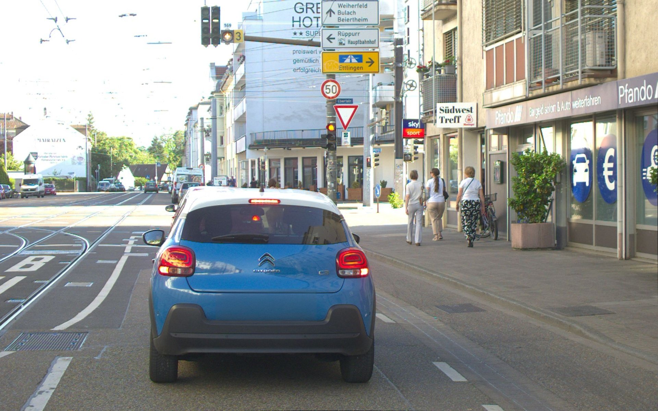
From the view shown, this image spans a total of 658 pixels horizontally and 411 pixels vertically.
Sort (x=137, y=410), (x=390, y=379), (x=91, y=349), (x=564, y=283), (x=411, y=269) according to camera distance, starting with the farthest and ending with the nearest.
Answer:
(x=411, y=269), (x=564, y=283), (x=91, y=349), (x=390, y=379), (x=137, y=410)

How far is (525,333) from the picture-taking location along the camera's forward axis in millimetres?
12134

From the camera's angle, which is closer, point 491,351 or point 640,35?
point 491,351

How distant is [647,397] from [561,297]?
6.24 meters

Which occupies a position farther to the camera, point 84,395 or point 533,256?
point 533,256

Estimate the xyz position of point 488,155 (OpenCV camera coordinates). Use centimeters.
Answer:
(410, -116, 2973)

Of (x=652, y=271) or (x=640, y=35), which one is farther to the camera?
(x=640, y=35)

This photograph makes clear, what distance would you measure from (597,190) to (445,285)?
16.3 feet

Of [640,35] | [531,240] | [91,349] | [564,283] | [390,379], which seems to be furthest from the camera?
[531,240]

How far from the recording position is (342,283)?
8.33 m

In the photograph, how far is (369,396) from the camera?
8.63 metres

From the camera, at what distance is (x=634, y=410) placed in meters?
8.14

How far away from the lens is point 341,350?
27.0 feet

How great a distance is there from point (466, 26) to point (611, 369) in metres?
21.5

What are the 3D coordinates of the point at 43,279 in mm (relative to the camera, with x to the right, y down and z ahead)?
(-4463, 1230, 18476)

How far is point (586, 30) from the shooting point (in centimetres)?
2202

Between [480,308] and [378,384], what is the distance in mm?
6121

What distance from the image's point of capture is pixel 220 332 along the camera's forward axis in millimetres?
8163

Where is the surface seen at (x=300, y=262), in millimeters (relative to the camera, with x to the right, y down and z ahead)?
(-185, 431, 8297)

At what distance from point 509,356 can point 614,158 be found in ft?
34.7

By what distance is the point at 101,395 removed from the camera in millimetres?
8515

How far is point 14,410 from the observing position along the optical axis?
309 inches

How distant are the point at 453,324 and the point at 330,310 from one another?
5.19 meters
